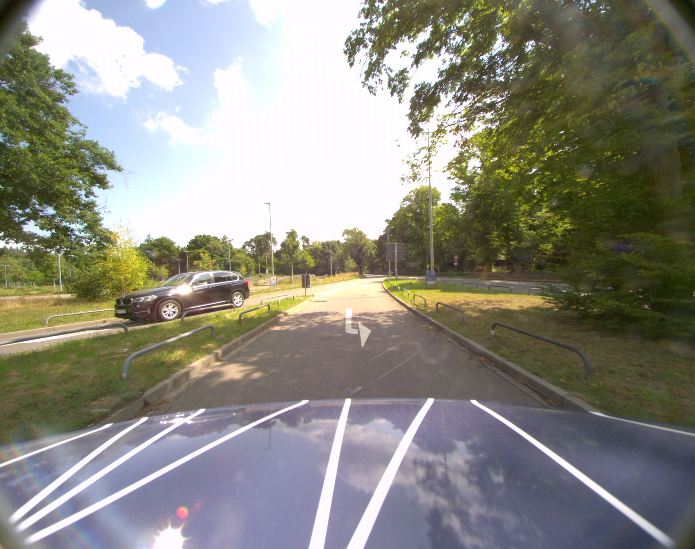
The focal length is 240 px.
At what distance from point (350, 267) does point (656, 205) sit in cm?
5137

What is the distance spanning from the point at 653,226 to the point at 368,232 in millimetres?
66030

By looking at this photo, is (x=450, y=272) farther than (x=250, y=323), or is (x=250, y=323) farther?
(x=450, y=272)

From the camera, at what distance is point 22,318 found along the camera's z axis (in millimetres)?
10170

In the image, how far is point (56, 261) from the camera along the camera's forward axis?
59.3ft

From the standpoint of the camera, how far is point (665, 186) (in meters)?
4.15

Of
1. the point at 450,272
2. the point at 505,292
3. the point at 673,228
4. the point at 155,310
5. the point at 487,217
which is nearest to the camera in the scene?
the point at 673,228

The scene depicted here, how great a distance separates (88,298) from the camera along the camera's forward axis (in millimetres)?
15198

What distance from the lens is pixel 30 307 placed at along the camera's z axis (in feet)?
44.5

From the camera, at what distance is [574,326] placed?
5.50 metres

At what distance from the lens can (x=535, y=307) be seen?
26.0 ft

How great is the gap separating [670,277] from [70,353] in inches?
399

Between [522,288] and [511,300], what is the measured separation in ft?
26.4

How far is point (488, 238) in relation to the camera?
36944 mm

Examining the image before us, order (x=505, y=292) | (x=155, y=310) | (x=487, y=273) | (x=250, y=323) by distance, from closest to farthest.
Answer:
(x=250, y=323) → (x=155, y=310) → (x=505, y=292) → (x=487, y=273)

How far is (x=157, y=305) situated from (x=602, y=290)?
38.1ft

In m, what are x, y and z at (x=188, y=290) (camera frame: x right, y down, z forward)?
(-5.95, 0.50, 9.03)

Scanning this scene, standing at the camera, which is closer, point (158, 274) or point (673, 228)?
point (673, 228)

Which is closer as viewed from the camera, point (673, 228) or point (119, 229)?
point (673, 228)

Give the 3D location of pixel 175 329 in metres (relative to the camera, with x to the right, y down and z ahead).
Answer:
(-4.67, 1.39, 6.57)

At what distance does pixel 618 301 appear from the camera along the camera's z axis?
164 inches

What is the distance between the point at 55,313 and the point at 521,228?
37.2m

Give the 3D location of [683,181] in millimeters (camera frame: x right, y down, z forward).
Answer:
(6869, -1956, 5011)
